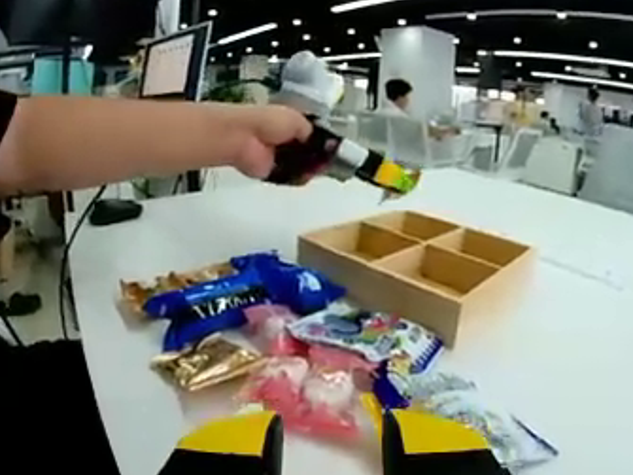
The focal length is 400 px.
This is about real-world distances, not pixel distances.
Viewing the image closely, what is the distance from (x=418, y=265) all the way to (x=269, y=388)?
0.831 ft

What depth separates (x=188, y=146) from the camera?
0.38 m

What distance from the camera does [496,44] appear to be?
16.430ft

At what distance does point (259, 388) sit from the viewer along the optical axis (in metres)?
0.24

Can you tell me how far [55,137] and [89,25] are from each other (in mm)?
1606

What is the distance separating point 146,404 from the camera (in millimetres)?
237

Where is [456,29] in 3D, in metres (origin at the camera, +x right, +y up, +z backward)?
(2.055, 3.097, -5.085)

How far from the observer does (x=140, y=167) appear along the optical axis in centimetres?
36.4

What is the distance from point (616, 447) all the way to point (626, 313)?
239mm

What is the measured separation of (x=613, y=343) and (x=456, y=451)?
0.34 metres

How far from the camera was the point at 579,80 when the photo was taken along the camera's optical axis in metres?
4.68

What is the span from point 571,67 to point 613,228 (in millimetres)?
5671

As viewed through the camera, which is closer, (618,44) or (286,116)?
(286,116)

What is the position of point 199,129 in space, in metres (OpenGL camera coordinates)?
(-0.118, 0.107, -0.378)

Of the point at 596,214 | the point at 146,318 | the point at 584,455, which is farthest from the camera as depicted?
the point at 596,214

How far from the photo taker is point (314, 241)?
0.42m

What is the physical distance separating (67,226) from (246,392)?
20.91 inches

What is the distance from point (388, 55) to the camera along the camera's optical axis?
16.333ft

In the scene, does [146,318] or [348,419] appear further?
[146,318]

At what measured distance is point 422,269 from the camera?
0.44 meters

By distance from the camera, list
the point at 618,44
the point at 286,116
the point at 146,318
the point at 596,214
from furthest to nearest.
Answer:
1. the point at 618,44
2. the point at 596,214
3. the point at 286,116
4. the point at 146,318

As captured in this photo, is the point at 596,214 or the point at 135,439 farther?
the point at 596,214

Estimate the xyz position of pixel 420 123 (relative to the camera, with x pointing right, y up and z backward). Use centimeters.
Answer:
(77.0, 84.6, -281.4)
